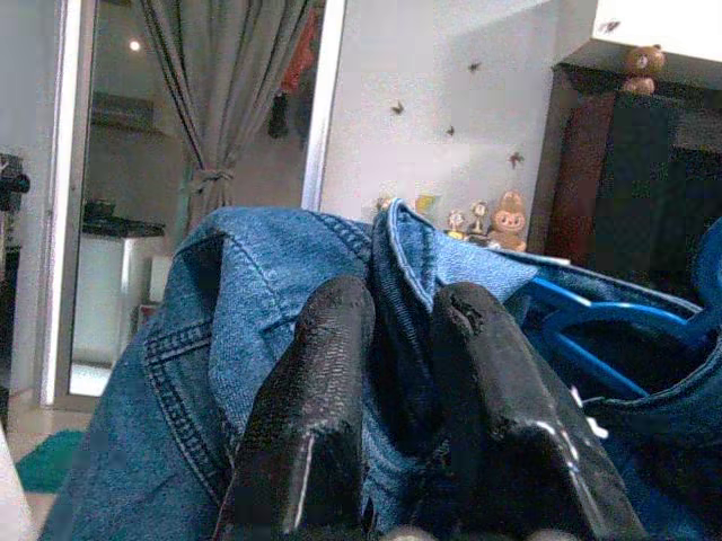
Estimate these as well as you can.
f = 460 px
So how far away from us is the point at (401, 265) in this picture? The depth is 0.13 metres.
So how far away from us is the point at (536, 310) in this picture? Its depth is about 0.17 metres.
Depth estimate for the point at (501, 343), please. It's about 0.07 metres away.
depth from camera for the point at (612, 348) That's 0.17 metres.
